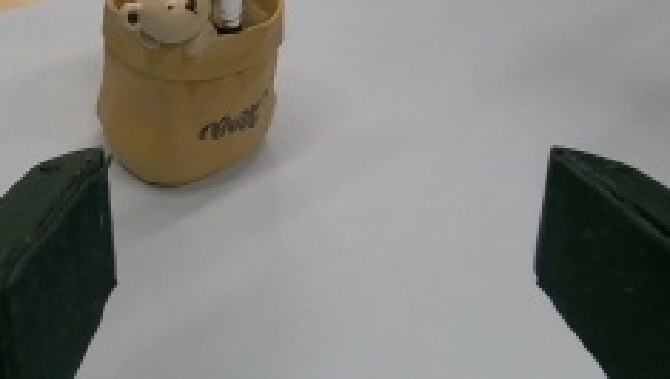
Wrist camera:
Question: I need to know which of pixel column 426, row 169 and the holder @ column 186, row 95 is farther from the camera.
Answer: pixel column 426, row 169

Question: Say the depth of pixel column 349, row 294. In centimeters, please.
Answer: 25.9 centimeters

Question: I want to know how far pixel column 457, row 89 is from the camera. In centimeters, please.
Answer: 38.2 centimeters

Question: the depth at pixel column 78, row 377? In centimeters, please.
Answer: 21.1 centimeters

